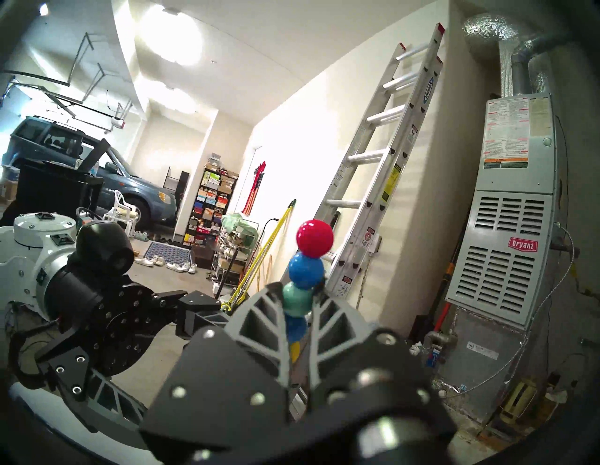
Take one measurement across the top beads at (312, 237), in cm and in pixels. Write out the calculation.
True size ~ 1.6 cm
Opposite edges: (297, 230), (331, 247)
Size in pixels = sqrt((331 - 297)**2 + (247 - 230)**2) = 38 px
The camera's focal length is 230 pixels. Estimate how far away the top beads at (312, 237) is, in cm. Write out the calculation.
Depth = focal length * true size / size in pixels = 230 * 1.6 / 38 = 9.7 cm
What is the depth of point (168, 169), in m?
5.956
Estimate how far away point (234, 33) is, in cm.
248.9
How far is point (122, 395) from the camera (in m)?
0.101
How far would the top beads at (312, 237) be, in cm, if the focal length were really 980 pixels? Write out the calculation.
Depth = focal length * true size / size in pixels = 980 * 1.6 / 38 = 41.3 cm
